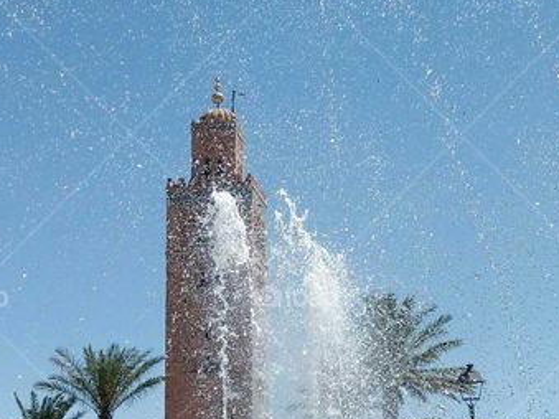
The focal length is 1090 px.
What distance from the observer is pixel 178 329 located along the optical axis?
5409 centimetres

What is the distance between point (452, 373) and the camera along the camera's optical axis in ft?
122

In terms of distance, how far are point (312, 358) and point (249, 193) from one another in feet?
131

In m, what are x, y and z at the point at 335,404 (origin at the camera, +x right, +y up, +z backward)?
(0.87, -3.05, -16.92)

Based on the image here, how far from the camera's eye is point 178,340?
5397 centimetres

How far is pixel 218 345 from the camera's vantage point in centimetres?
4755

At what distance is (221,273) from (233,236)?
3.84ft

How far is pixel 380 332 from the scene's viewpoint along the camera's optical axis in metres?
36.7

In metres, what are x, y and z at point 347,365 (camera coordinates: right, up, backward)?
(1.00, -2.32, -16.16)

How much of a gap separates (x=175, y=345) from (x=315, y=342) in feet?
128

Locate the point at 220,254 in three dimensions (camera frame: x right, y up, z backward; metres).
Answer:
(-0.81, -0.62, -14.83)

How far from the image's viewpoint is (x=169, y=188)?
55.5 meters

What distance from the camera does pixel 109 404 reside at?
41.4m

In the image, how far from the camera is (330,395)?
652 inches

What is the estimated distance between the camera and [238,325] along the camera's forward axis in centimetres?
4367

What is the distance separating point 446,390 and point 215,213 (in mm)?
23384
